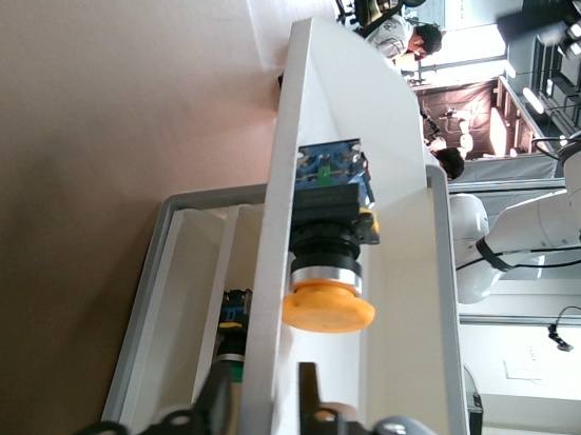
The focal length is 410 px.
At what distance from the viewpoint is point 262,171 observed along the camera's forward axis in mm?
712

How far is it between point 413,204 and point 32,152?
0.303m

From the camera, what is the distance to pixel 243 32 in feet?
2.178

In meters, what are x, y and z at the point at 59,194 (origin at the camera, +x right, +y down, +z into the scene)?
(-0.179, -0.018, 0.317)

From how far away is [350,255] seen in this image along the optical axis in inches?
6.91

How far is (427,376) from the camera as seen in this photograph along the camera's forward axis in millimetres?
285

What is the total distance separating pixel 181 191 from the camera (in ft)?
1.554

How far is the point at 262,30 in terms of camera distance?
2.451ft

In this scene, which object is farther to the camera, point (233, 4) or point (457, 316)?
point (233, 4)

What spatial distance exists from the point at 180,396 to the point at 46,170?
22.4cm

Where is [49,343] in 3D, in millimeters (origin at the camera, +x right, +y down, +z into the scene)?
(-180, 94, 299)

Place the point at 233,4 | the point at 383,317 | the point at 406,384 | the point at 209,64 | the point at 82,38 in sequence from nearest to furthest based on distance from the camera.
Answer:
the point at 406,384, the point at 383,317, the point at 82,38, the point at 209,64, the point at 233,4

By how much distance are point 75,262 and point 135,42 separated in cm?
22.9

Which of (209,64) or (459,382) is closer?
(459,382)

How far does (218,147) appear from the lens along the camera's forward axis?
566 millimetres

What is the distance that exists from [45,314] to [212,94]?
35.9 centimetres

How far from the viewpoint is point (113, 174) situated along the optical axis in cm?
37.3

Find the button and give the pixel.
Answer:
(328, 259)
